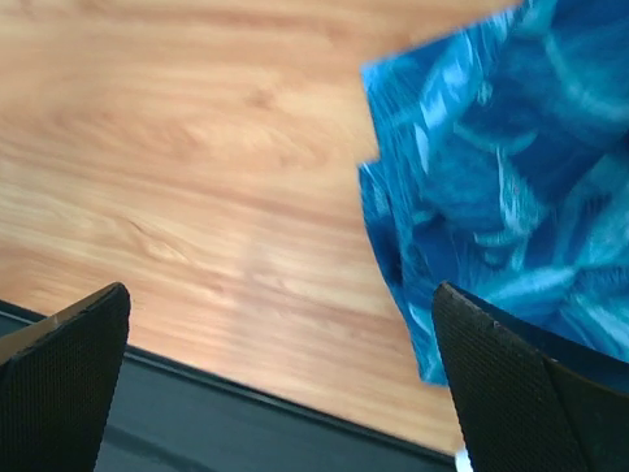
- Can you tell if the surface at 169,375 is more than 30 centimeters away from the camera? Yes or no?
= Yes.
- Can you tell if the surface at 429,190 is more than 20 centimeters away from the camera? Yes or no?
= Yes.
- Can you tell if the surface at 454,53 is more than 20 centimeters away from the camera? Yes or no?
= Yes.
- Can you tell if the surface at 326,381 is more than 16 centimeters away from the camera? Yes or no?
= Yes.
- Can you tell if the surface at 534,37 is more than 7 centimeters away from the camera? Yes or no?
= Yes.
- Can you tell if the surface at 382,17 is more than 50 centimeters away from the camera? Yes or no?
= No.
